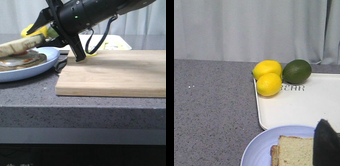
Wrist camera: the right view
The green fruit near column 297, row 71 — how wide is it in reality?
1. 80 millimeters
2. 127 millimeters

1

